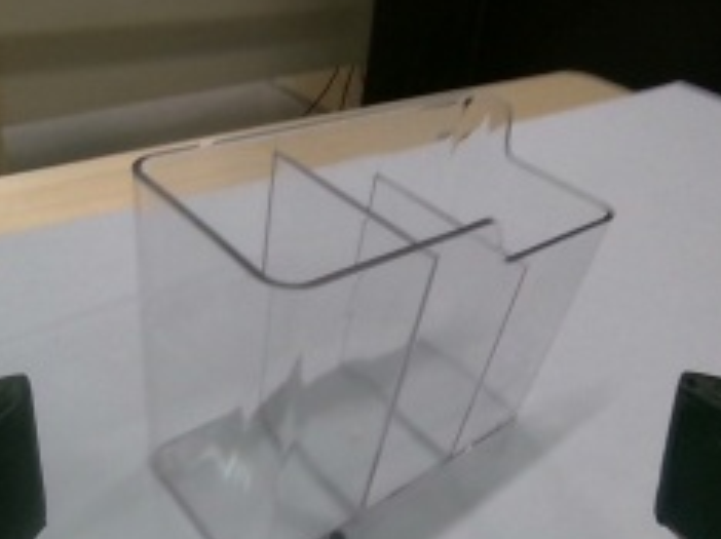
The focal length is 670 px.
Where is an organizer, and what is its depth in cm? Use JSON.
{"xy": [340, 361], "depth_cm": 14.7}
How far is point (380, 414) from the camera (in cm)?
17.4
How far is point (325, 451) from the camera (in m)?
0.167
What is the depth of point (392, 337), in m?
0.154
